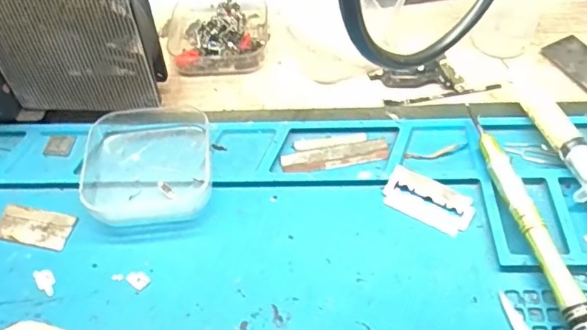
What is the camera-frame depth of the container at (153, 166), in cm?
28.3
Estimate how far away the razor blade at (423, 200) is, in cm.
26.7
